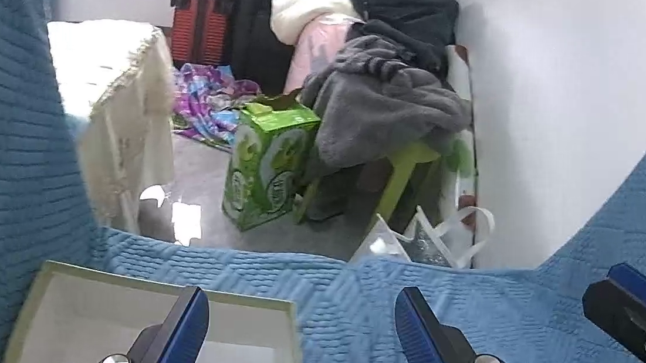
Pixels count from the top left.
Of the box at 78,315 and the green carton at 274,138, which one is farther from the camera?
Probably the green carton.

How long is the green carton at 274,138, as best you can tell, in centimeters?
About 40 centimeters.

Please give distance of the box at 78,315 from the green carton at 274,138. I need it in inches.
I get 24 inches.

